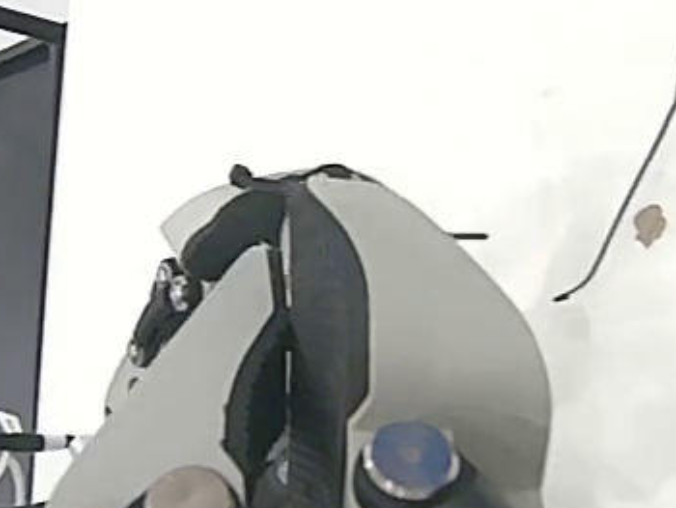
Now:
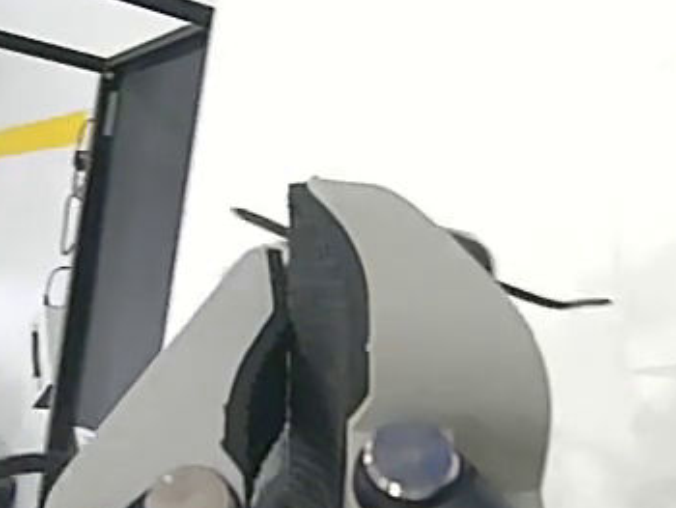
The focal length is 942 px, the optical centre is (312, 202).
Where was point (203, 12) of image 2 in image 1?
[48, 26]
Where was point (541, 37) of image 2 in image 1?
[392, 34]
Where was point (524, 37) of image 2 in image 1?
[376, 35]
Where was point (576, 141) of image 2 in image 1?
[430, 126]
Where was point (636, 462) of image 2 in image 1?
hidden
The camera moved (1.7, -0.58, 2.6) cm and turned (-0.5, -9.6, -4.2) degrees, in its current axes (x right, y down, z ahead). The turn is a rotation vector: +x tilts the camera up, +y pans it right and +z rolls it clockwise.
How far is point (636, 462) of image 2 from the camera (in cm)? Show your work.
In image 1: hidden, so can't triangulate
Depth by eye ≈ 31.2 cm
